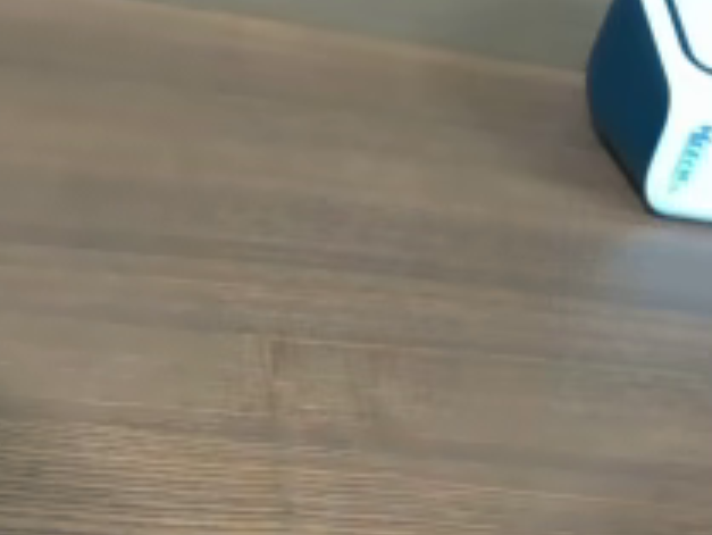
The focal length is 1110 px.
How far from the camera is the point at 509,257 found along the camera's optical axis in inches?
18.92

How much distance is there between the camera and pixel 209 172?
0.47 meters

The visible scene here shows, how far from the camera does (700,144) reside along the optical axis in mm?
530

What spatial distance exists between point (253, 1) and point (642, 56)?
8.07 inches

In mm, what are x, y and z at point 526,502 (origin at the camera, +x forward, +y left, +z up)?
(359, -54, -76)

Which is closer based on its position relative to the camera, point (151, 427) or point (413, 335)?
point (151, 427)

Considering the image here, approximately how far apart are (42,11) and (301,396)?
0.29 m

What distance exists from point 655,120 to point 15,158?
290 mm

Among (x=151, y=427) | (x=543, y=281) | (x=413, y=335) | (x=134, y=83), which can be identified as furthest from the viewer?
(x=134, y=83)

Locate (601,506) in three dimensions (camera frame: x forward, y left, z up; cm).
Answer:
(36.7, -7.9, -7.9)

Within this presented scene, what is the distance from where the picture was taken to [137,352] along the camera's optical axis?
366mm

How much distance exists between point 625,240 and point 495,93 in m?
0.13

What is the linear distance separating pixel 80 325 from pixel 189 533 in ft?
0.31

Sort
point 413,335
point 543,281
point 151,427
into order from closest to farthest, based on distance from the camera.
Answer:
point 151,427 < point 413,335 < point 543,281

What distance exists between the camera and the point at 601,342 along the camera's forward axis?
44.5cm

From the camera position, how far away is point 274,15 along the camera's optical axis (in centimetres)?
62.3

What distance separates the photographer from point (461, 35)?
64.9 cm

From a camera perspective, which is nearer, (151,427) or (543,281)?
(151,427)

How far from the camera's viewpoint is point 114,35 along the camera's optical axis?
21.81 inches

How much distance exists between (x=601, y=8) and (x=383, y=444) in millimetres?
376

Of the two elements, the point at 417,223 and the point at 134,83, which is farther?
the point at 134,83

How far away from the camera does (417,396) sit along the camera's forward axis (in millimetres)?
388

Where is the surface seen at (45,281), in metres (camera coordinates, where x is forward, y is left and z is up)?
(0.384, 0.110, -0.005)
